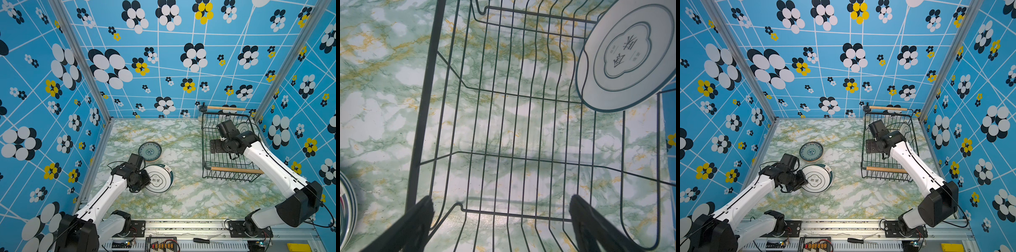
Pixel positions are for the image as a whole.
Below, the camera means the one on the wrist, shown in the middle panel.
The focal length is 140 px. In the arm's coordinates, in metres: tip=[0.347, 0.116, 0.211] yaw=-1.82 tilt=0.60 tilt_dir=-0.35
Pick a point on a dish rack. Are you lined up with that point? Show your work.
Dish rack: pixel (427, 87)
Going straight down, the gripper lands at: (491, 163)
Gap right in the picture ≈ -0.073 m
Gap up in the picture ≈ 0.091 m
Picture right, in the arm's axes = (cos(yaw), sin(yaw)) = (cos(-1.82), sin(-1.82)) = (-0.247, -0.969)
Picture up, in the arm's axes = (-sin(yaw), cos(yaw)) = (0.969, -0.247)
Move = gap right × picture right + gap up × picture up = -0.073 × (-0.247, -0.969) + 0.091 × (0.969, -0.247) = (0.106, 0.048) m
Goal = tip + move = (0.347, 0.116) + (0.106, 0.048) = (0.453, 0.164) m
Length of the move = √(0.106² + 0.048²) = 0.116 m
Lined up (within 0.02 m)? 0.116 ≥ 0.02, so no
